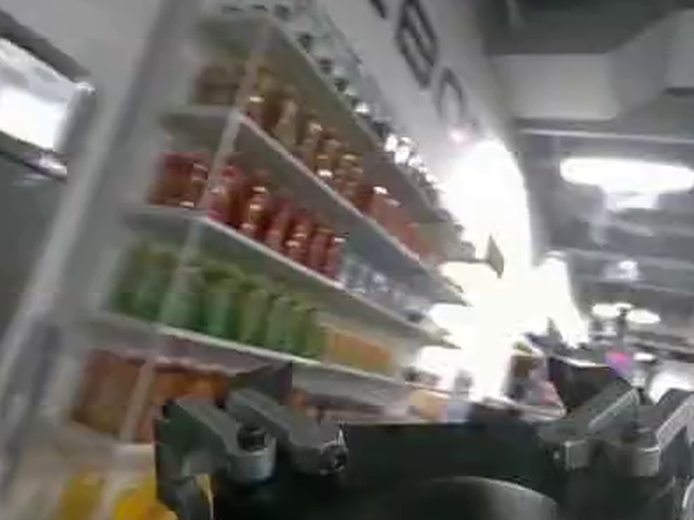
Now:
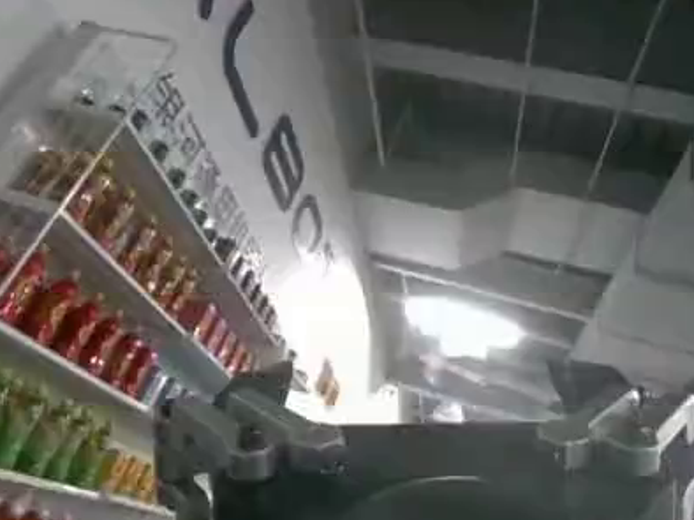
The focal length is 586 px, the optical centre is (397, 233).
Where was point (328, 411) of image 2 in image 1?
[501, 281]
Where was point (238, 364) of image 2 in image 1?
[411, 241]
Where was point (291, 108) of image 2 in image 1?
out of view
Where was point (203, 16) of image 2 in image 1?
out of view
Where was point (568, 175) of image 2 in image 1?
out of view
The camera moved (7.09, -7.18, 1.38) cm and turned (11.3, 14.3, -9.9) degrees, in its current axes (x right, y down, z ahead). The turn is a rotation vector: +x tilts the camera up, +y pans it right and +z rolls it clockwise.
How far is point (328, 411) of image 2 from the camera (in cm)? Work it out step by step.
Same point in image 1: (501, 281)
Lens distortion: small
Corrected for the turn = (501, 281) rotated by (-11.3, -14.3, 9.9) degrees = (335, 405)
Disparity in x = 335 - 328 = 7 px, too small to triangulate
Estimated depth ~ 613.6 cm
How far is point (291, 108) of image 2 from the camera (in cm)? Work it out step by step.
Same point in image 1: out of view, so can't triangulate
Estimated depth ~ 362.7 cm
